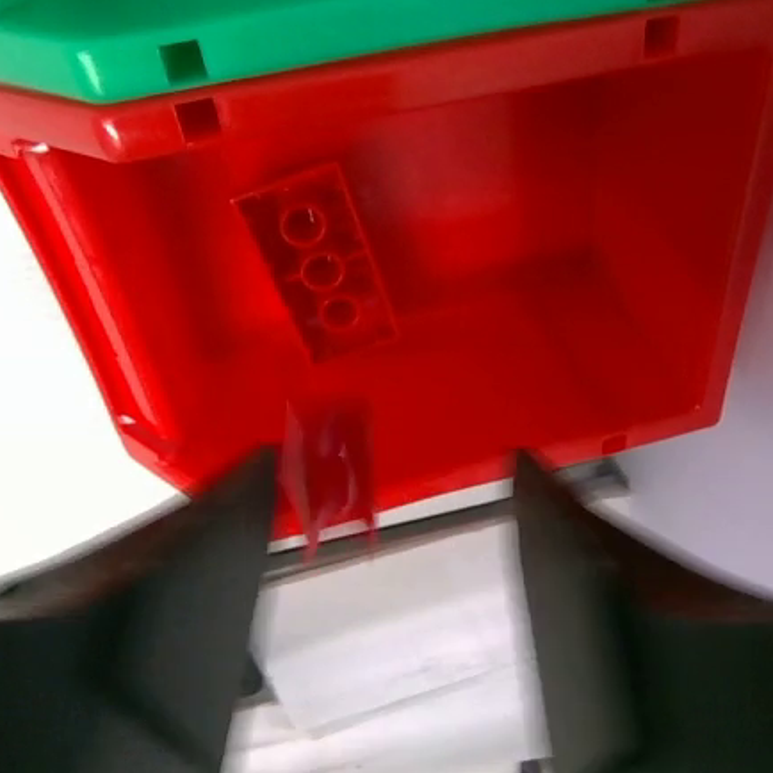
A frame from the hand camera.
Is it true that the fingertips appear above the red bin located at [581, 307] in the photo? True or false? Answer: False.
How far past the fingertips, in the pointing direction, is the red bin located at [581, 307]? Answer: The red bin located at [581, 307] is 92mm ahead.
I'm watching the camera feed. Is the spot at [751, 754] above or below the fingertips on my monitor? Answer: In the picture, the spot at [751, 754] is below the fingertips.
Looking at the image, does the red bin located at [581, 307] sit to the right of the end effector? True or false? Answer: true
